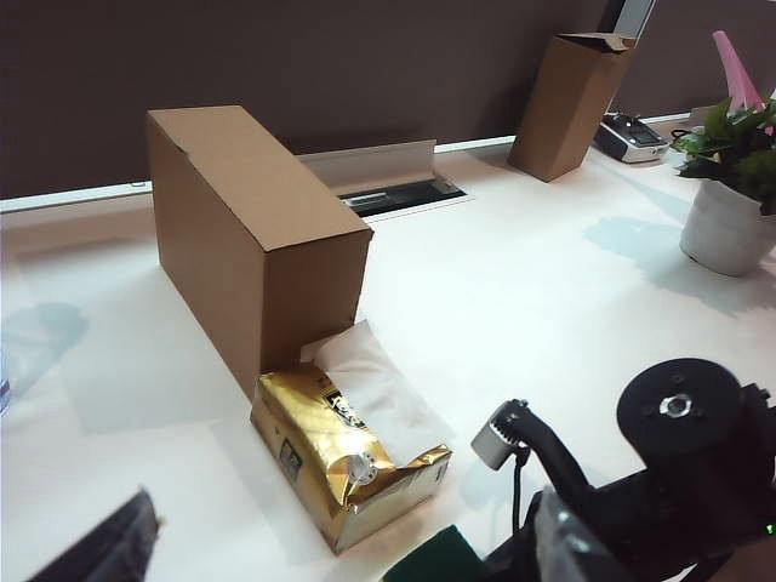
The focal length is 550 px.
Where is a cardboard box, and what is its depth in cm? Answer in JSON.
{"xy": [583, 67], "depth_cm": 92.2}
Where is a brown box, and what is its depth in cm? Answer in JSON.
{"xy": [262, 251], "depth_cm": 37.6}
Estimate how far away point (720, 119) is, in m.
0.818
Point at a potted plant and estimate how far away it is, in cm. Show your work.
Pixel: (729, 233)
Opposite edges: (723, 102), (723, 273)
Apparent size = 273 - 102 = 171 px
Real size ≈ 26.3 cm
Depth = focal length * real size / apparent size = 550 * 26.3 / 171 = 84.6 cm
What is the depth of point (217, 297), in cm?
47.7
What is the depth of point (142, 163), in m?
0.676
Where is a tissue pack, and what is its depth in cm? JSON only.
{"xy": [348, 484], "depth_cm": 37.6}
